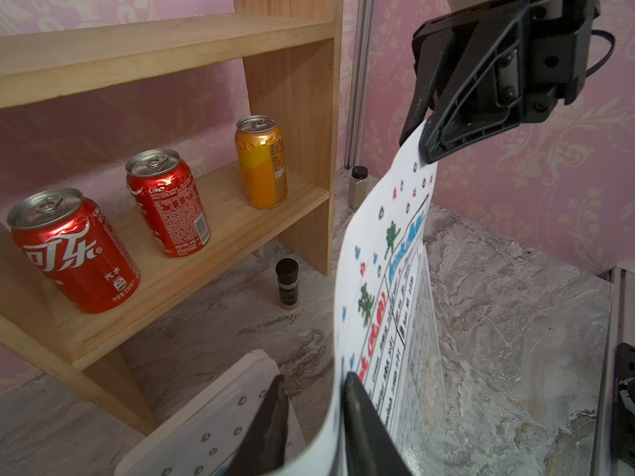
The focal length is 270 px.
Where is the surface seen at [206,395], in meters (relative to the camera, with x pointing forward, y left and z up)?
(0.155, 0.064, -0.085)

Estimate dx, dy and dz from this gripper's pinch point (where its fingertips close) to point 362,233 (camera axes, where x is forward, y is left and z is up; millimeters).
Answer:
(12, -18, 51)

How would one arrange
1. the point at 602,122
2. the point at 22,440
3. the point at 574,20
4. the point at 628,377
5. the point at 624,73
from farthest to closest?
the point at 602,122 > the point at 624,73 > the point at 628,377 > the point at 22,440 > the point at 574,20

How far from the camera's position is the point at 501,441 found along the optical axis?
39.1cm

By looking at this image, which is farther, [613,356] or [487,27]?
[613,356]

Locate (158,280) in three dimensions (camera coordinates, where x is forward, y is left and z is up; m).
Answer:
(0.319, 0.191, -0.047)

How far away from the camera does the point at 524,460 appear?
37.6cm

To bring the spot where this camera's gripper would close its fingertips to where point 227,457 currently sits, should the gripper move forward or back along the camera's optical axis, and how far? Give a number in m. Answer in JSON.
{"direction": "forward", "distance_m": 0.080}

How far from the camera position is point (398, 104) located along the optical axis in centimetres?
76.7

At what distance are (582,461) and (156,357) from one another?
26.20 inches

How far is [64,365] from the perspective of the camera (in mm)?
245

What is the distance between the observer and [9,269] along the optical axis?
25.8cm

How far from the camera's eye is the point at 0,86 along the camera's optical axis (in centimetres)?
14.8

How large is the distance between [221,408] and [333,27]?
1.180 feet

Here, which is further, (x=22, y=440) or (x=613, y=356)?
(x=613, y=356)

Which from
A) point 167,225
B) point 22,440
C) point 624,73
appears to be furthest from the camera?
point 624,73

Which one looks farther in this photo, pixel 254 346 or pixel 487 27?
pixel 254 346

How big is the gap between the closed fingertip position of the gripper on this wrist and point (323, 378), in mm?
394

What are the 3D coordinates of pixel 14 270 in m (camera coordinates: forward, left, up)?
(0.266, 0.304, -0.031)

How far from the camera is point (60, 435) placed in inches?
15.51

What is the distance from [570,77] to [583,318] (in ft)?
1.893

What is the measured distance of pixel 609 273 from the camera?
24.72 inches

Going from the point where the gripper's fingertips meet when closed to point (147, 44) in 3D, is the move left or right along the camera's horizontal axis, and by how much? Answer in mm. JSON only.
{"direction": "left", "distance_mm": 137}

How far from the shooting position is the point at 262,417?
0.074m

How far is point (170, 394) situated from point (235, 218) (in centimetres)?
29.1

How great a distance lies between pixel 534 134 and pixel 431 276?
37.6 centimetres
